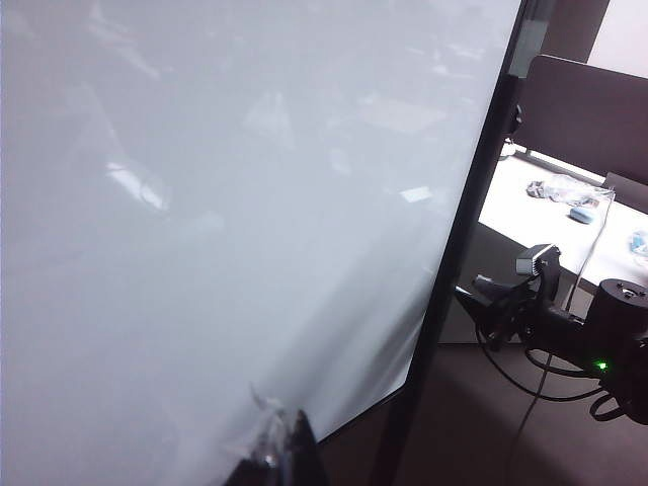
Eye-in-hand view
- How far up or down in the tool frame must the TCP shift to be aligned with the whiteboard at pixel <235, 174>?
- down by 4.0 centimetres
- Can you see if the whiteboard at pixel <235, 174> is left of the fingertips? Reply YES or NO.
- YES
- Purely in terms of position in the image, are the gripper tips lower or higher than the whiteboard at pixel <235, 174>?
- lower
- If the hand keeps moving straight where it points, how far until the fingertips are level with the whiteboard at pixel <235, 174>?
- roughly 25.6 centimetres
